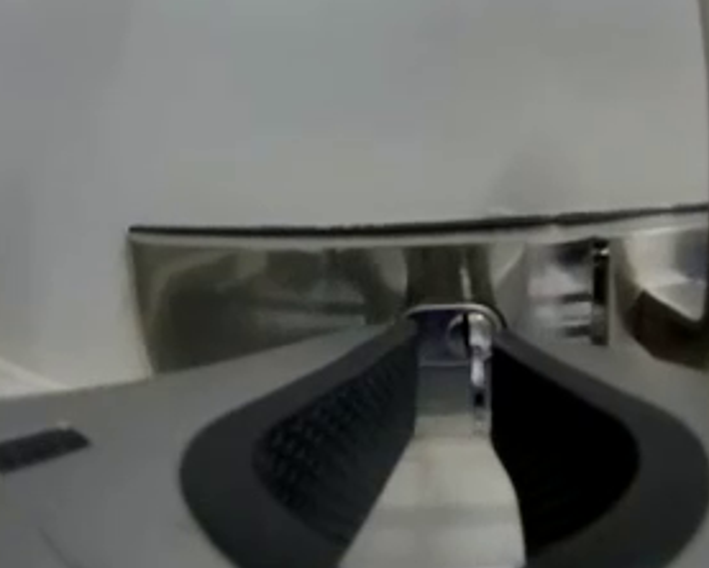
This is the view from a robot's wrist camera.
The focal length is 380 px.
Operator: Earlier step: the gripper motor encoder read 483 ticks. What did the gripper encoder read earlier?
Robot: 483 ticks
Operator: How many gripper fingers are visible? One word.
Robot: Two
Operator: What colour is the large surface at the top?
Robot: The large surface at the top is a pale greyish white.
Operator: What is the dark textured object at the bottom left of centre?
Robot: A gripper finger pad
Operator: How far off is the spot at (456, 364) from whoever took this picture, in centimeters? A rough figure will do. Just the number.
Robot: 14
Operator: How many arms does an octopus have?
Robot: Eight arms
